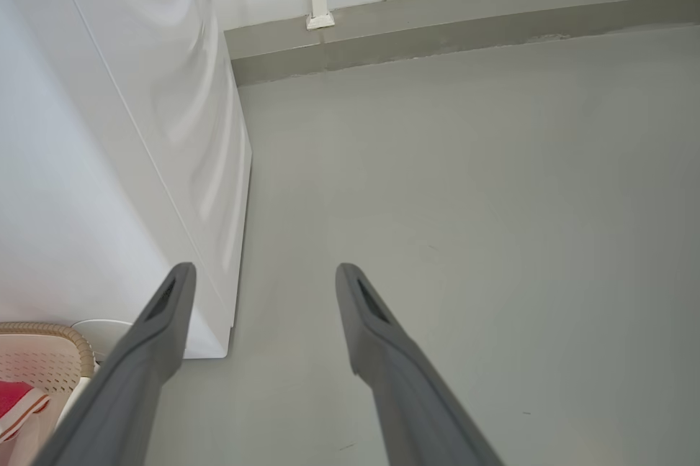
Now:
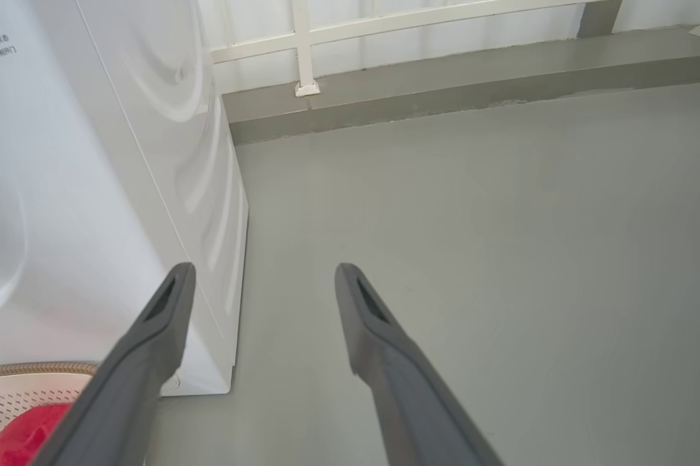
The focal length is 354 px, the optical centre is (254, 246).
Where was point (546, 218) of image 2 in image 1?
[593, 166]
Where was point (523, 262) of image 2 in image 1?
[566, 216]
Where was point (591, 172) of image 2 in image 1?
[644, 116]
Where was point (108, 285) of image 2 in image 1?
[68, 229]
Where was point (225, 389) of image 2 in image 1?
[222, 353]
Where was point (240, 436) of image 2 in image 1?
[237, 405]
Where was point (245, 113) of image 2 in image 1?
[250, 49]
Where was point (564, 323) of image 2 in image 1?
[614, 285]
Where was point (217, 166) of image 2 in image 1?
[213, 97]
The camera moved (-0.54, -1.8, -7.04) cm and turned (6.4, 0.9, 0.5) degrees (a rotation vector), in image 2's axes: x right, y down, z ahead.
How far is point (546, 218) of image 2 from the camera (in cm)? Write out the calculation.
In image 1: (593, 166)
Lens distortion: too large to triangulate
Estimated depth ≈ 61.9 cm
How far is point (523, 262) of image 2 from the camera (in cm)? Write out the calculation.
In image 1: (566, 216)
Lens distortion: too large to triangulate
Estimated depth ≈ 56.1 cm
